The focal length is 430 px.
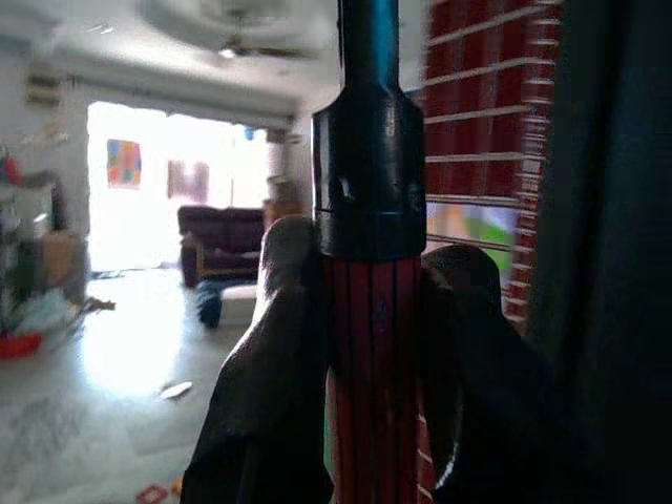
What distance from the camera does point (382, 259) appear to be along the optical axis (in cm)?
7.8

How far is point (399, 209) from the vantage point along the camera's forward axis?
7.6cm

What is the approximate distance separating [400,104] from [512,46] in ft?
1.820

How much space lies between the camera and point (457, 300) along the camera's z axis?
7.3 cm

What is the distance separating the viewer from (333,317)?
0.082 meters

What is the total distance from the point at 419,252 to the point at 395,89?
0.098 ft

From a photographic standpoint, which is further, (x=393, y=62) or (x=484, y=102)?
(x=484, y=102)

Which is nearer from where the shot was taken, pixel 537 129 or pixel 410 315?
pixel 410 315

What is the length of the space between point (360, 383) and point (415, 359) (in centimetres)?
1.2

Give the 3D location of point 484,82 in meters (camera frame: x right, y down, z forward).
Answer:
(0.187, -0.219, 0.553)

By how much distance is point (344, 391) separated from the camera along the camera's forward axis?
89 millimetres

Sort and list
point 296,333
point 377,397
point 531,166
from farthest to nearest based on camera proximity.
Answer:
point 531,166
point 377,397
point 296,333

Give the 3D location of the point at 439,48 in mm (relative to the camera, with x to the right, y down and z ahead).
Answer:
(141, -287, 605)

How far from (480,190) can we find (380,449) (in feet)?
1.634

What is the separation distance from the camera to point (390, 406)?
0.088m

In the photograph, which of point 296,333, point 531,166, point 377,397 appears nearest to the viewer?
point 296,333

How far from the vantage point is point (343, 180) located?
2.92 inches

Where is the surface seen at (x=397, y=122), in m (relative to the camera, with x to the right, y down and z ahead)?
(0.010, -0.022, 0.072)

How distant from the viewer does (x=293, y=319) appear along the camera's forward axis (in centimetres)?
6.8

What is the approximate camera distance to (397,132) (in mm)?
73

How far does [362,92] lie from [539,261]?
492 mm

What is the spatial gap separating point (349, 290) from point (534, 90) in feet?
1.768

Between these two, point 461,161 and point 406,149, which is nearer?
point 406,149
